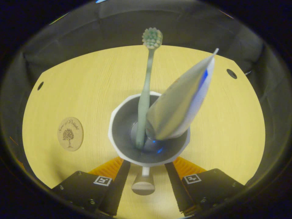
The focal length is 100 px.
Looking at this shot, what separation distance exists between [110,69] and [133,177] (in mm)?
309

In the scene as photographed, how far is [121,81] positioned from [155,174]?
9.76 inches

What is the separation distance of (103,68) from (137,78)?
12.6 cm

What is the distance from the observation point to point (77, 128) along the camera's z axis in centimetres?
17.9

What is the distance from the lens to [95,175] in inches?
2.54

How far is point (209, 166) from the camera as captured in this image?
145 mm

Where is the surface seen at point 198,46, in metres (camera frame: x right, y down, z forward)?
(0.265, -0.368, 0.333)

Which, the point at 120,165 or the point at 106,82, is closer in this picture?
the point at 120,165

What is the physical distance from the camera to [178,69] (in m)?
0.243

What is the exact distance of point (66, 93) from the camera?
0.220m

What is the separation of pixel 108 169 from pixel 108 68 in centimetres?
27.7

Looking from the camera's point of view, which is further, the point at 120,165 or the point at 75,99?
the point at 75,99

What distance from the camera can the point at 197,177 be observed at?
5.9 centimetres

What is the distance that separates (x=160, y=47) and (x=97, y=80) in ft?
0.852

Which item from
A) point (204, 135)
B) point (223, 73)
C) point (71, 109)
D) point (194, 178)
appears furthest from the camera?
point (223, 73)

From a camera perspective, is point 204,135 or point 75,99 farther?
point 75,99

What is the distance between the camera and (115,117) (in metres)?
0.096

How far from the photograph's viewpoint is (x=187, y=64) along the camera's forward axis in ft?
0.826

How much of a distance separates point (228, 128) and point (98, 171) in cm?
28.2

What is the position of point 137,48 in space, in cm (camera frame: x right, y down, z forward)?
(-3.2, -25.3, 29.0)

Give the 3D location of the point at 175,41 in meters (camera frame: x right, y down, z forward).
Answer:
(0.137, -0.367, 0.333)

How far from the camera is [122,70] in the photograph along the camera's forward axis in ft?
0.799

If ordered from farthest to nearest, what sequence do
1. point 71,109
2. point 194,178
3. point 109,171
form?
point 71,109 → point 109,171 → point 194,178
